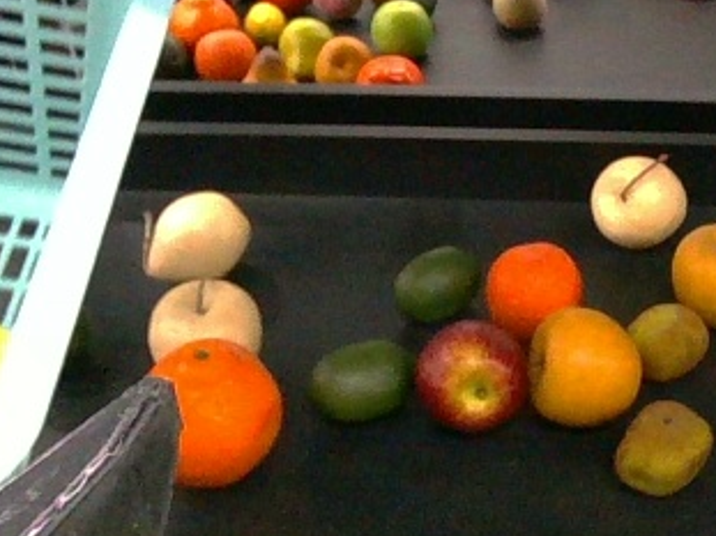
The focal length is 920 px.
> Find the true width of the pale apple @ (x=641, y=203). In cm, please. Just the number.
9.1
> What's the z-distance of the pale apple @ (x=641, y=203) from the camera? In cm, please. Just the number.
85.7
